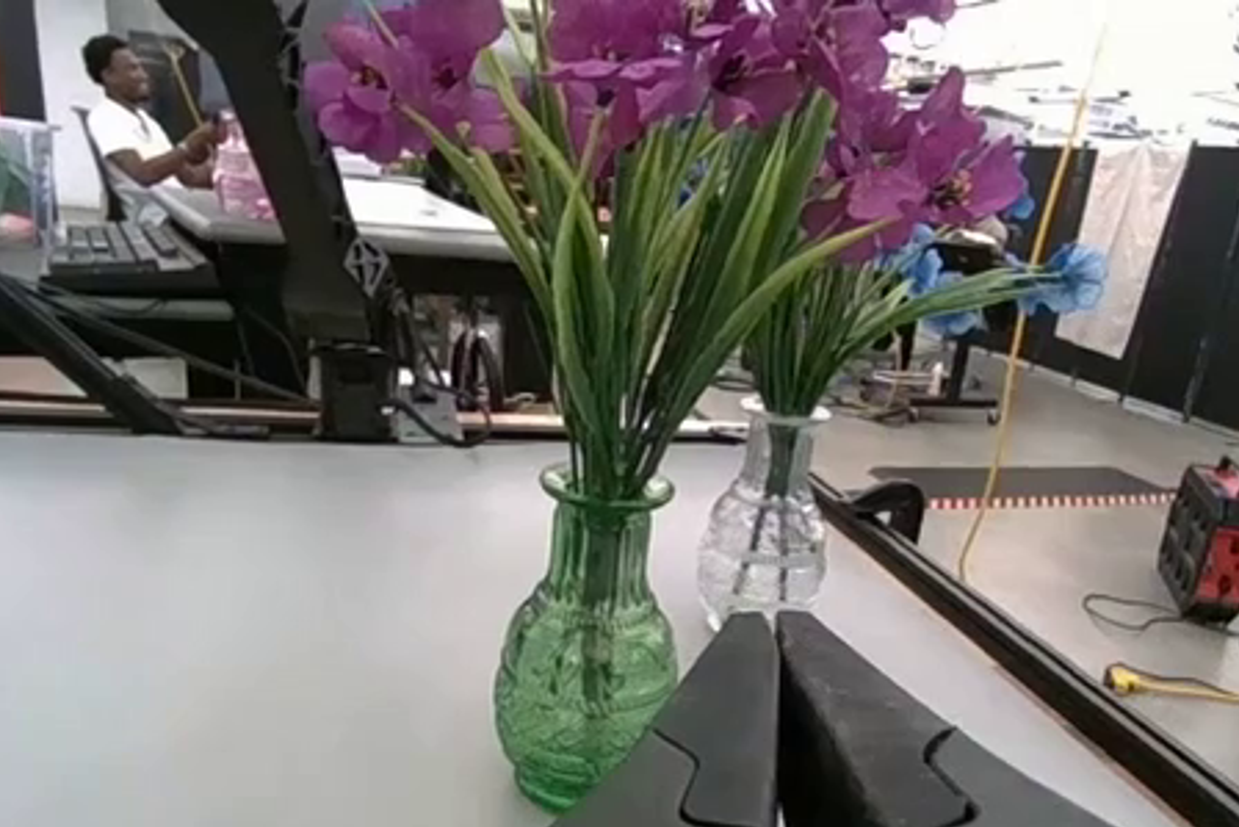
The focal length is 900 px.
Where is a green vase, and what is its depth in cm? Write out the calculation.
Position in the image: (584, 676)
Edges: (511, 624), (673, 660)
Span in the image = sqrt((673 - 511)^2 + (660 - 624)^2) = 166 px
Real span ≈ 6.8 cm
Distance from the camera = focal length * real span / span in the image = 900 * 6.8 / 166 = 36.9 cm
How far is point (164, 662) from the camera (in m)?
0.413
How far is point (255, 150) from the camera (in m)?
0.561
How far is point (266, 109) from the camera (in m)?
0.536
